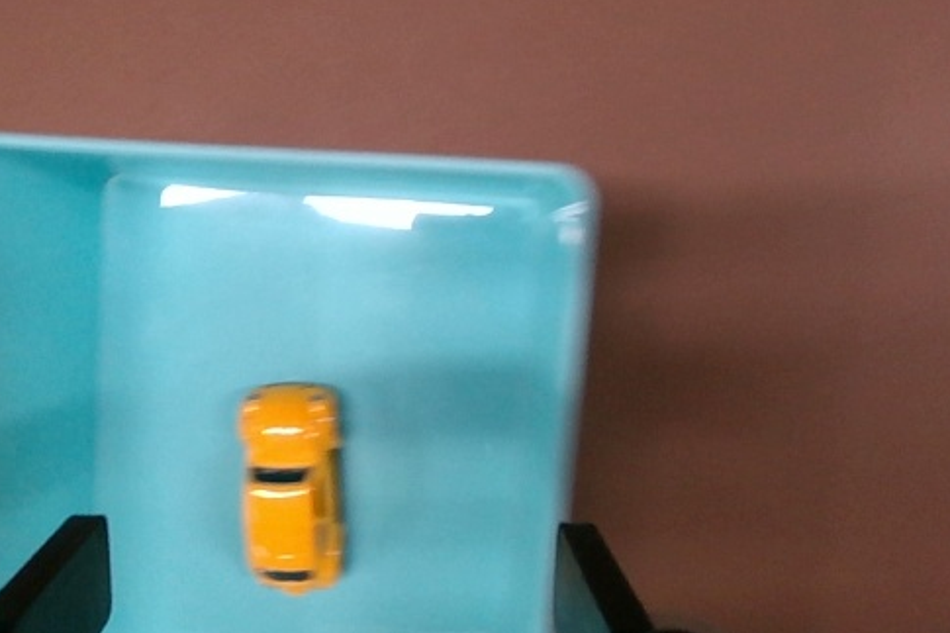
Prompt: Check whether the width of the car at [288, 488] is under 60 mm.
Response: yes

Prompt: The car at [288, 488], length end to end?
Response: 103 mm

